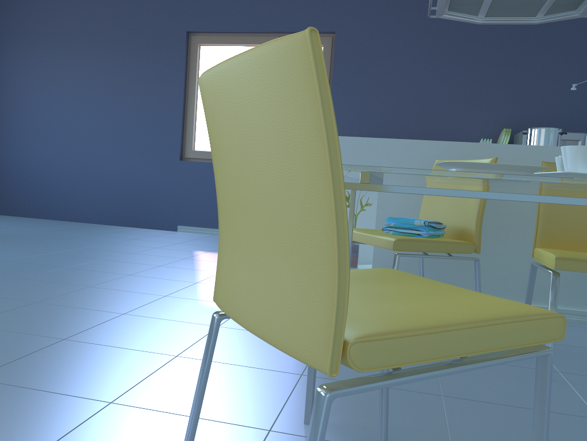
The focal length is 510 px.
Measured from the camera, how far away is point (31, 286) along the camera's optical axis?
2.32 meters

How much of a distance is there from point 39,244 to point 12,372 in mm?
2538

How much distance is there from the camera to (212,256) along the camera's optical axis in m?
3.60

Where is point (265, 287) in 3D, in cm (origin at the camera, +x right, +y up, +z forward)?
(-4, -9, 66)

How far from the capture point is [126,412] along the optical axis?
1.15m

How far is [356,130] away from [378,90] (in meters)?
0.40

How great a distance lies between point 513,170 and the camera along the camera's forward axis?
3.44 feet

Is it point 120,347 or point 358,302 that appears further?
point 120,347

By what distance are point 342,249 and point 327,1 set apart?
4609mm

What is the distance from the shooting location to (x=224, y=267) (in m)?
0.80

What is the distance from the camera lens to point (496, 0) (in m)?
2.63

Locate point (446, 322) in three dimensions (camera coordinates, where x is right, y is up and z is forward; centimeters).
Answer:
(20, -13, 65)

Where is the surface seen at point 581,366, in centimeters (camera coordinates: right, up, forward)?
(97, -49, 171)

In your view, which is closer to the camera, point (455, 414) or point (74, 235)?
point (455, 414)

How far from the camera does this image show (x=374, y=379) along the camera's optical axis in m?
0.60

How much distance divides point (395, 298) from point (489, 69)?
165 inches

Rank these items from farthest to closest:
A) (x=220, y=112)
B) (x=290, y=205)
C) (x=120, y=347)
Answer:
(x=120, y=347)
(x=220, y=112)
(x=290, y=205)

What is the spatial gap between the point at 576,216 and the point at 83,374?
5.71 ft

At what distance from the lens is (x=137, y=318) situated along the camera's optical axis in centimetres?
192

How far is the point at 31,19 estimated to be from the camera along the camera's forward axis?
535 centimetres

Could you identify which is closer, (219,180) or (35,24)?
(219,180)

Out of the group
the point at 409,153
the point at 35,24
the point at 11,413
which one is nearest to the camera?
the point at 11,413

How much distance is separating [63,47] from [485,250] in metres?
4.79
